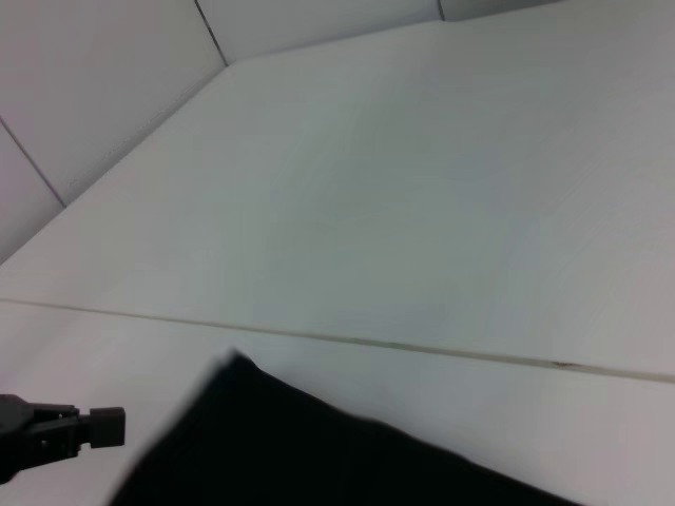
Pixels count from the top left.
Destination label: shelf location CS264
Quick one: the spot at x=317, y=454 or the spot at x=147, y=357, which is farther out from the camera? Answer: The spot at x=147, y=357 is deeper.
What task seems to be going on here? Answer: No clear task can be made out, as the view shows only a mostly bare white surface with dark shapes at the edge.
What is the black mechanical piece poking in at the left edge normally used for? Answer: It looks like part of a gripper, which is normally used for grasping and holding objects.
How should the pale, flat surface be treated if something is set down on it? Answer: Set things down gently to avoid scratches.
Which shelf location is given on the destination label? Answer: CS264
